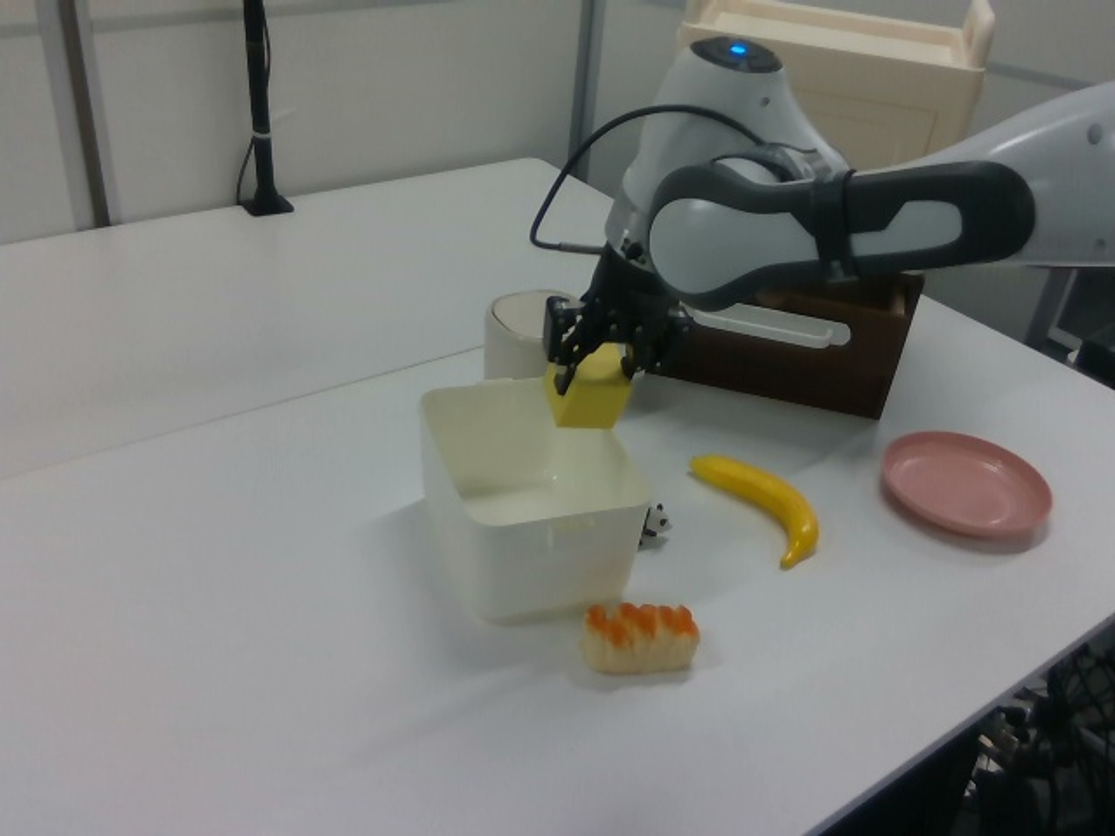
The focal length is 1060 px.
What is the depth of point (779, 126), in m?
0.765
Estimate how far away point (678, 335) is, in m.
0.976
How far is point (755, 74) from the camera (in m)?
0.758
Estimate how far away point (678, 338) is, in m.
0.979
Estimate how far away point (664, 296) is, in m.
0.901
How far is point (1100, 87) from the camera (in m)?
0.615
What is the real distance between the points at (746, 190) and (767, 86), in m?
0.118
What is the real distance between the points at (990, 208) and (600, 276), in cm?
37.0
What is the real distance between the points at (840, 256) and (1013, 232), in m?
0.101
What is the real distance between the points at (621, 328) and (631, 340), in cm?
2.1
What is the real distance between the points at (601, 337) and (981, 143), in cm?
39.7
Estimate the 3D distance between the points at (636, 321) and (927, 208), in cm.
35.7
